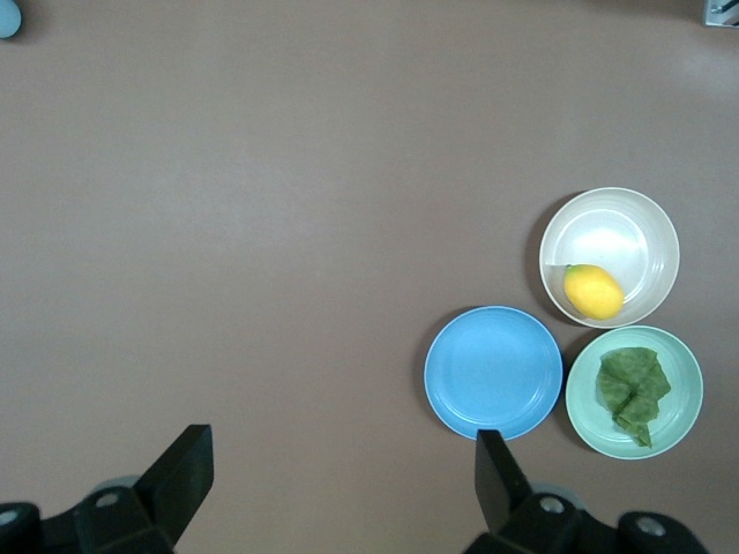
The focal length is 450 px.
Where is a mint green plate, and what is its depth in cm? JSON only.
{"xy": [591, 420], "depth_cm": 65.4}
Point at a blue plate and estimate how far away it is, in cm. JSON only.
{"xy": [493, 362], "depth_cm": 65.5}
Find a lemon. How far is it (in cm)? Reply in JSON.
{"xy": [594, 291], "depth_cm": 58.7}
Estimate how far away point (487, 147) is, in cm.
63.5
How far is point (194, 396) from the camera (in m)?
0.67
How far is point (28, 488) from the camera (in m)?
0.68
